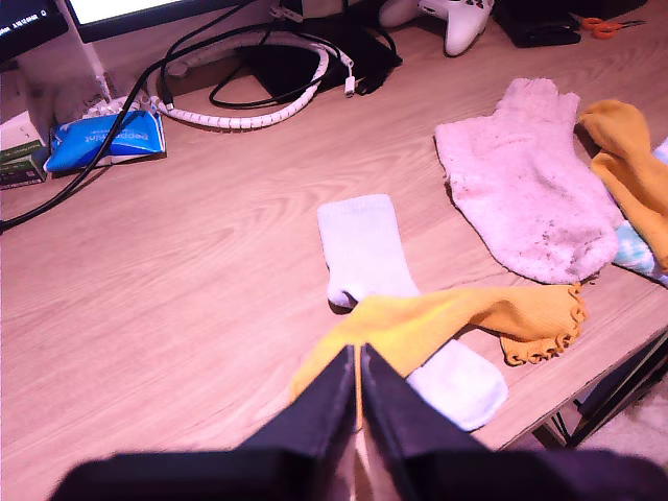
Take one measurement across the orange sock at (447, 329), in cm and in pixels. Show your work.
Real span ~ 20.0 cm
Opposite edges: (312, 351), (585, 307)
Span in the image = sqrt((585 - 312)**2 + (351 - 307)**2) = 277 px
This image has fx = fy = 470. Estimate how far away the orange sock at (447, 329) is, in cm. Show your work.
Distance = focal length * real span / span in the image = 470 * 20.0 / 277 = 33.9 cm
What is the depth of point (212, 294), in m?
0.389
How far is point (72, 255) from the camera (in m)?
0.425
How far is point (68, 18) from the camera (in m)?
0.464
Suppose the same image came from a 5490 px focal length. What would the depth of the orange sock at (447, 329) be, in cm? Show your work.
Distance = focal length * real span / span in the image = 5490 * 20.0 / 277 = 396.4 cm
